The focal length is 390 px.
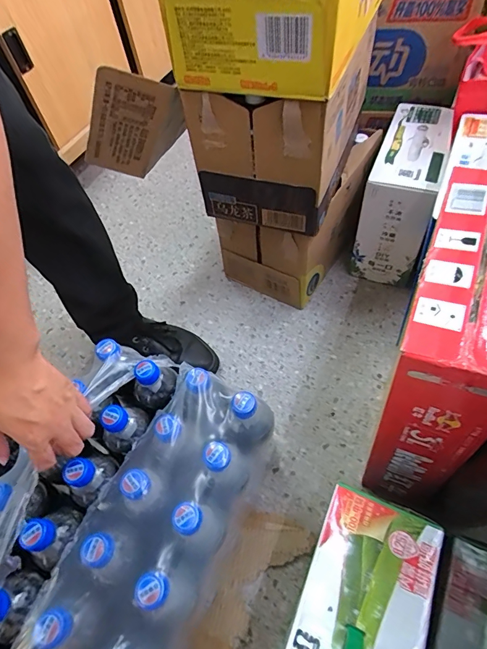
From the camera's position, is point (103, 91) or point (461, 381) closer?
point (461, 381)

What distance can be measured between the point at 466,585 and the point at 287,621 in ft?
0.88

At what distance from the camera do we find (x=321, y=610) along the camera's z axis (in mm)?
384

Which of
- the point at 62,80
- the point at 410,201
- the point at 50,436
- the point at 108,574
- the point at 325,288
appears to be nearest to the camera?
the point at 50,436

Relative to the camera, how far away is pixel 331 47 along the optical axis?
1.375 ft

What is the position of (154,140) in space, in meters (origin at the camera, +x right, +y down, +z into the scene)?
(-0.142, -0.293, 0.621)

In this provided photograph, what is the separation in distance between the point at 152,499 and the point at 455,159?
678 millimetres

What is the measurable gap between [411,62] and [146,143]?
531 millimetres

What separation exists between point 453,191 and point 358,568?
1.342 ft

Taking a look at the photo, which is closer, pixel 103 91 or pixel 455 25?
pixel 103 91

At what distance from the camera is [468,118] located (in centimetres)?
62.6

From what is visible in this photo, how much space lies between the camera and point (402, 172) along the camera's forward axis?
0.68 metres

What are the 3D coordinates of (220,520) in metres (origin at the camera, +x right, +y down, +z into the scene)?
(-0.027, 0.225, 0.446)

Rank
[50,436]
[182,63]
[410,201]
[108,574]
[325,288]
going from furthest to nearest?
1. [325,288]
2. [410,201]
3. [182,63]
4. [108,574]
5. [50,436]

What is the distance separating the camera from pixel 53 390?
1.245ft

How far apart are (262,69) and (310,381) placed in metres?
0.51

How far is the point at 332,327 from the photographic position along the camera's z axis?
0.80 m

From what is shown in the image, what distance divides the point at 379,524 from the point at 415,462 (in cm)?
9.5

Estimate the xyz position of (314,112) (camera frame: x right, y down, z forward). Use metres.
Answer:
(0.087, -0.260, 0.477)

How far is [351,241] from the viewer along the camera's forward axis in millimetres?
814

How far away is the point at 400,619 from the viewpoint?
0.38m

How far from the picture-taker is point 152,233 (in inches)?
39.29
